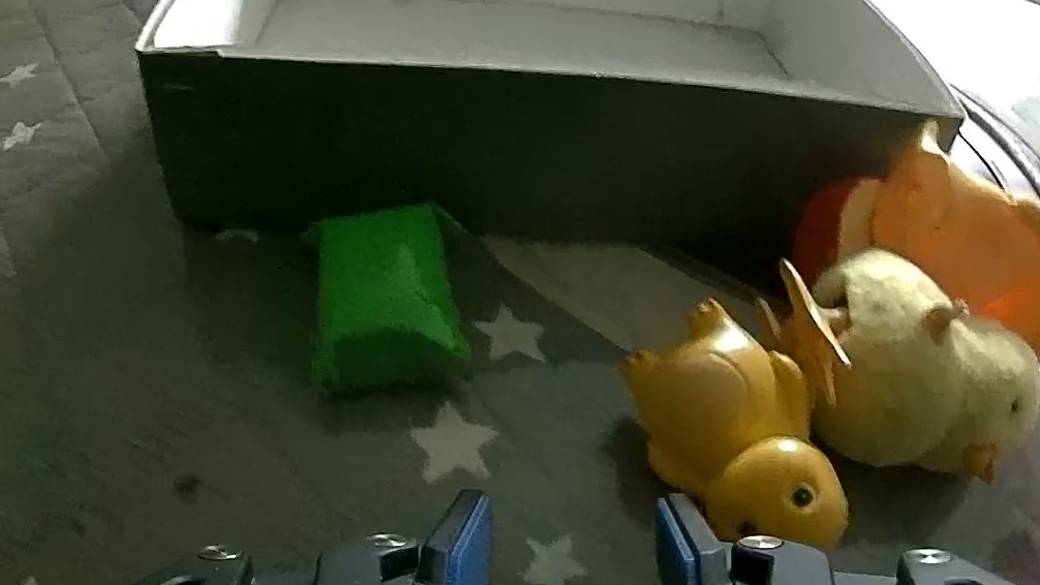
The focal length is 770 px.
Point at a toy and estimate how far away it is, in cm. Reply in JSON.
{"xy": [389, 327], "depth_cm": 19.4}
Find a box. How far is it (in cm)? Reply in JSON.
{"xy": [468, 102], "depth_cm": 21.1}
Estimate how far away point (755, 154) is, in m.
0.238
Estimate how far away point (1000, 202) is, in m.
0.209
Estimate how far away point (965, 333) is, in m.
0.188
